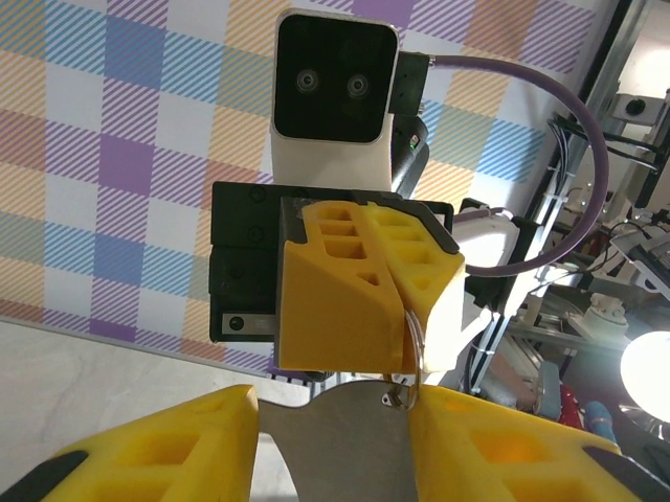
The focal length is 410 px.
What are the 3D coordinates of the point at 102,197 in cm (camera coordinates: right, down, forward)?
(-39.1, -9.5, 70.4)

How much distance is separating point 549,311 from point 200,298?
1075 mm

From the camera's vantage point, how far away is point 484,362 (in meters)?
0.77

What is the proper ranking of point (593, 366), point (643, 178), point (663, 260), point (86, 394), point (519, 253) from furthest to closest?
1. point (593, 366)
2. point (86, 394)
3. point (663, 260)
4. point (643, 178)
5. point (519, 253)

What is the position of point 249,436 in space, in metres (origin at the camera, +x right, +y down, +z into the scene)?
(-0.017, 0.039, 0.088)

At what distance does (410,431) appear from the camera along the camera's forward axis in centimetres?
9.2

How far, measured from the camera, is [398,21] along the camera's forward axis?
60.7 cm

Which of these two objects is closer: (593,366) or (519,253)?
(519,253)

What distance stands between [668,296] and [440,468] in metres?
0.62

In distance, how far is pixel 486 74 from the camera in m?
0.63

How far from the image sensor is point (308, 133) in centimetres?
15.0

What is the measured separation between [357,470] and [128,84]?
27.79 inches

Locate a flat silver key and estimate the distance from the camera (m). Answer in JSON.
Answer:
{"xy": [335, 456], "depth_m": 0.098}

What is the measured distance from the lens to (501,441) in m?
0.07

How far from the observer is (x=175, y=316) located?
0.78m

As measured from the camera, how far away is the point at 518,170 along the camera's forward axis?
682mm

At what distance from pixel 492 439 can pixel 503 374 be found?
2.879 feet

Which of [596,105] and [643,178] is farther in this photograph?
[596,105]
